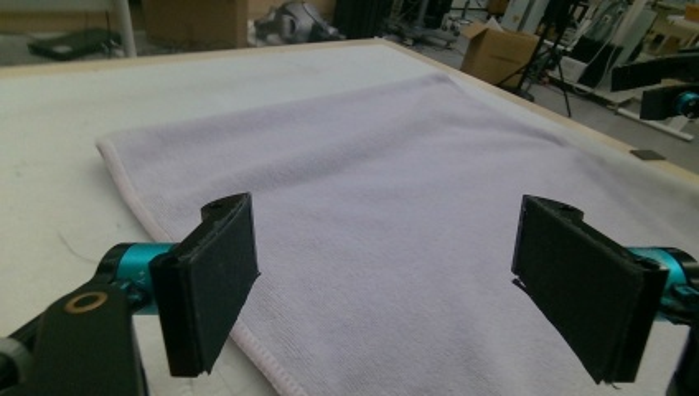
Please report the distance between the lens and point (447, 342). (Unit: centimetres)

16.2cm, roughly.

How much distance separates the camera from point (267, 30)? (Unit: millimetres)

Point (267, 30) sits about 2343mm away.

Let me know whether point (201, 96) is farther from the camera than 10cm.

Yes

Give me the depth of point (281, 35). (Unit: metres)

Around 2.330m.

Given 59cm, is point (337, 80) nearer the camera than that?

Yes

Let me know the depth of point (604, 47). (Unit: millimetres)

Looks like 2770mm.

